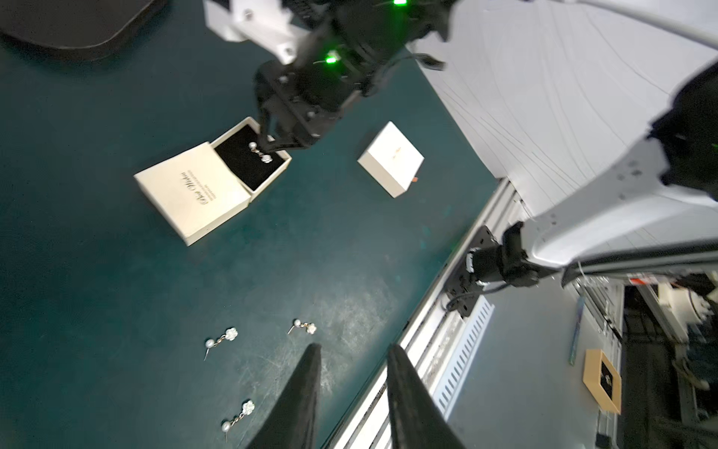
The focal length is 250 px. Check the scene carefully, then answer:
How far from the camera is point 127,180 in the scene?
271 mm

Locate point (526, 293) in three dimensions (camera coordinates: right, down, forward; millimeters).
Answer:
(386, 163, 569)

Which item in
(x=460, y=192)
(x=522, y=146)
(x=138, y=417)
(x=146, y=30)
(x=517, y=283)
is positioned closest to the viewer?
(x=138, y=417)

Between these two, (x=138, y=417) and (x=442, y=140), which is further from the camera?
(x=442, y=140)

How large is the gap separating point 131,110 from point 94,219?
12.4cm

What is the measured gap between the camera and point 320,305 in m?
0.337

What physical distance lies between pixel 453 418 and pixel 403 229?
0.283 metres

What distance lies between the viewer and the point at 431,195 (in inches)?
19.94

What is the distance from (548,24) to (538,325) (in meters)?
0.574

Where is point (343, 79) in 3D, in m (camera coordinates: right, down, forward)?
(-0.009, -0.093, 0.183)

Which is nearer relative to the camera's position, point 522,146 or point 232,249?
point 232,249

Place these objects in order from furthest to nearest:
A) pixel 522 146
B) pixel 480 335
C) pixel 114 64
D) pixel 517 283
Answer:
pixel 522 146
pixel 480 335
pixel 517 283
pixel 114 64

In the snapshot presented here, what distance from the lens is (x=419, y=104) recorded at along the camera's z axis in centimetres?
56.9

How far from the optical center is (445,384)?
1.306 feet

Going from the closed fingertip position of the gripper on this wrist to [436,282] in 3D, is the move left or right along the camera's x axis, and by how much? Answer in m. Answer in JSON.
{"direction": "right", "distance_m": 0.144}

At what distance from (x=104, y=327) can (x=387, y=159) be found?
0.391m

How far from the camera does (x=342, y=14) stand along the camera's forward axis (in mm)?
156

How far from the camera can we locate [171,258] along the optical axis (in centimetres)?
27.2

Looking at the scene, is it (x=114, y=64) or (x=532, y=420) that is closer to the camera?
(x=114, y=64)

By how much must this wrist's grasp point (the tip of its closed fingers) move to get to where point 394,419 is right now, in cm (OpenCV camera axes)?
(1.2, 0.7, -1.9)

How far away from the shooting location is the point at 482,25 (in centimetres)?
53.4

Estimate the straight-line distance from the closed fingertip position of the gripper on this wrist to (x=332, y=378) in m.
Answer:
0.266

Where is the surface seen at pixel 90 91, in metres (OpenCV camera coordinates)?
(-0.292, -0.130, 0.277)

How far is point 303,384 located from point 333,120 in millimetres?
182

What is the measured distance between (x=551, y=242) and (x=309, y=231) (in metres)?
0.334

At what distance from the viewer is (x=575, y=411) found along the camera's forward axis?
1.764ft

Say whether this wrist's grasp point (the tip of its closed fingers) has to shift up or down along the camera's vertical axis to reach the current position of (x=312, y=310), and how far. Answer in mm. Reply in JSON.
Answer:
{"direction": "down", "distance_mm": 64}
